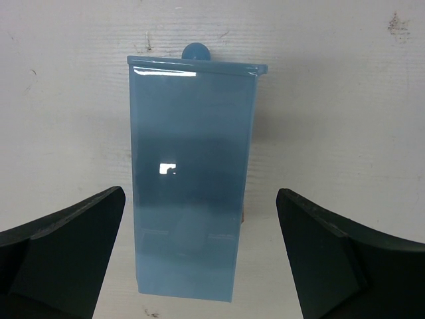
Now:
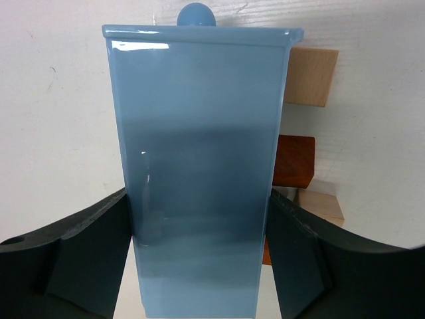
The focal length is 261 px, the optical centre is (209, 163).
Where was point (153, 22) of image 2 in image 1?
[147, 38]
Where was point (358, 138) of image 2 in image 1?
[309, 141]
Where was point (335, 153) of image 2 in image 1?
[293, 153]
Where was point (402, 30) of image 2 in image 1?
[336, 63]
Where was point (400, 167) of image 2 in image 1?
[338, 163]
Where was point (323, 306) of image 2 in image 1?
on the gripper
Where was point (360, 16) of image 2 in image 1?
[309, 50]
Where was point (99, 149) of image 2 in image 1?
[77, 153]
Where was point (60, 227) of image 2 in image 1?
on the gripper
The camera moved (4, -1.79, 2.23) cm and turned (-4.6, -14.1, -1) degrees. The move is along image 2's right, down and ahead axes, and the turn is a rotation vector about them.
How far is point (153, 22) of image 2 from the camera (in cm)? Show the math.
Same point in image 1: (147, 38)
Lens distortion: small
With the camera's turn undone = (147, 38) rotated by (4.6, 14.1, 1) degrees = (214, 14)
Disparity in x = 214 − 153 = 61 px
Pixels from centre = 214 − 209 = 5 px
Depth = (focal length × move right − pixels from centre × move ahead) ÷ disparity = (261 × 4 − 5 × 2.23) ÷ 61 = (1044 − 11.15) ÷ 61 = 1032.85 ÷ 61 = 16.9 cm
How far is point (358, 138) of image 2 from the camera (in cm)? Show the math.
Same point in image 1: (309, 141)
Lens distortion: small
With the camera's turn undone = (309, 141) rotated by (4.6, 14.1, 1) degrees = (395, 118)
Disparity in x = 395 − 358 = 37 px
Pixels from centre = 395 − 209 = 186 px
Depth = (focal length × move right − pixels from centre × move ahead) ÷ disparity = (261 × 4 − 186 × 2.23) ÷ 37 = (1044 − 414.78) ÷ 37 = 629.22 ÷ 37 = 17.0 cm
